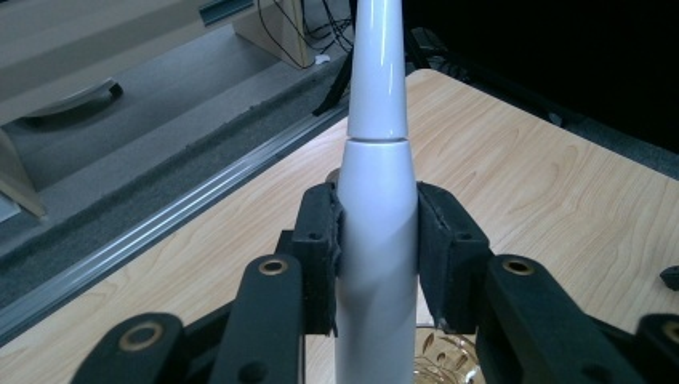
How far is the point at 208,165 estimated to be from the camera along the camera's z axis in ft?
4.261

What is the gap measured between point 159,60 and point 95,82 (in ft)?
2.532

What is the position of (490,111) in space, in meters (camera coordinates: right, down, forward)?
(0.201, -0.108, 0.461)

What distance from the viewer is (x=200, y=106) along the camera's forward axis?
59.55 inches

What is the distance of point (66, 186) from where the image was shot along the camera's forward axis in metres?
1.282

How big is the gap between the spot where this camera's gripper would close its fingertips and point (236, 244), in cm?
27.9

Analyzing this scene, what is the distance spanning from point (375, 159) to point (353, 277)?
0.103ft

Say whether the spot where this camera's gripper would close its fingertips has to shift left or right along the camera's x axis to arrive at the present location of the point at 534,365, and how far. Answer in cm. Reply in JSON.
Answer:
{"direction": "right", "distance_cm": 1.9}

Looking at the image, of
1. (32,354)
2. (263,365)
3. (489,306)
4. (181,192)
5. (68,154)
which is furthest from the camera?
(68,154)

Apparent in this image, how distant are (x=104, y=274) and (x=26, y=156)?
784 millimetres

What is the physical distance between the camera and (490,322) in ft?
0.231

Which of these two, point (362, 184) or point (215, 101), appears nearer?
point (362, 184)

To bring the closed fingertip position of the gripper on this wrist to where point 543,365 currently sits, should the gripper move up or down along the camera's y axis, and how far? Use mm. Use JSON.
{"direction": "down", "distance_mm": 17}

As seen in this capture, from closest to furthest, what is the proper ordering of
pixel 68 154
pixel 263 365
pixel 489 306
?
pixel 263 365
pixel 489 306
pixel 68 154

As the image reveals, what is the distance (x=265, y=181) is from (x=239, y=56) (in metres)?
1.545

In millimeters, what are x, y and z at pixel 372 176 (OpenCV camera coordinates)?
(8, -4, 83)

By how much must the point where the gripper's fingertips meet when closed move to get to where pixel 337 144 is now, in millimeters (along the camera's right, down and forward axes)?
(-13, -68, 329)

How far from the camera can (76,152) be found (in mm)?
1393

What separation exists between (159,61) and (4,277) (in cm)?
117.9

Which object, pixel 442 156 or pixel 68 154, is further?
pixel 68 154

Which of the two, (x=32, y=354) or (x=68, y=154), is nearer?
(x=32, y=354)

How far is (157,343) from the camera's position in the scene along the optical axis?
0.181ft

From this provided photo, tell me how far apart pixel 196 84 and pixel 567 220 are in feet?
5.417

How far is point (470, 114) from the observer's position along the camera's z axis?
46.1cm

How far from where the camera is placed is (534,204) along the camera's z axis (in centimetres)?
36.6

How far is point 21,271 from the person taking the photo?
1.077 m

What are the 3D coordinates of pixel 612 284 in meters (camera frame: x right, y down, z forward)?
(0.243, 0.082, 0.307)
